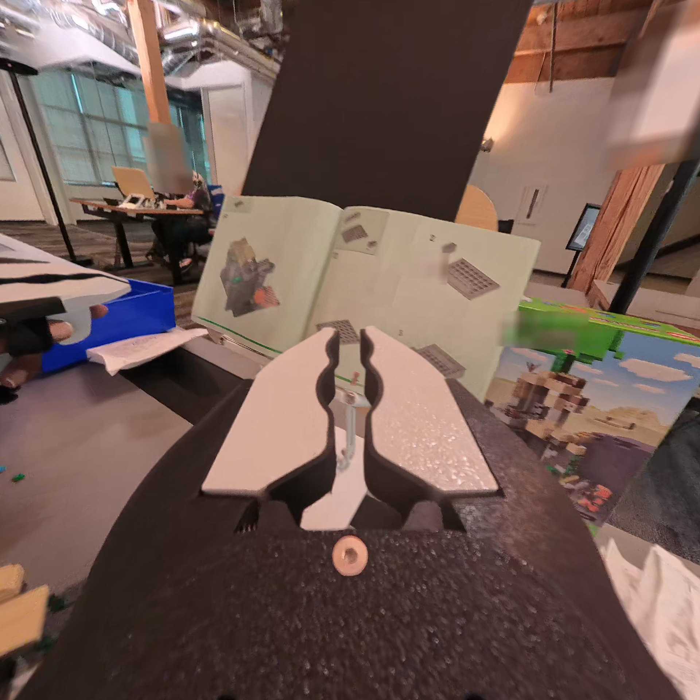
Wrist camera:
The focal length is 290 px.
### From the viewpoint of this shot, is the toy set box at (591, 409) under 60 cm away? Answer yes or no.
yes

### From the viewpoint of this shot, is the surface at (157, 442) under 66 cm away? Answer yes or no.
yes

### From the viewpoint of this shot, is the surface at (195, 275) under 200 cm away? Answer yes or no.
no

### From the viewpoint of this shot, is the blue bin at (125, 314) under 40 cm away? Answer yes or no.
no

### From the viewpoint of this shot, is the surface at (50, 531) under 68 cm away? Answer yes or no.
yes

### From the viewpoint of this shot, is the surface at (616, 294) under 50 cm away? Answer yes or no.
no

### Can you tell how far the surface at (438, 141) is from the camera? Report lengths in cm.
27.9 cm

### Camera-wise, the surface at (92, 472) or the surface at (94, 18), which is closer?
the surface at (92, 472)

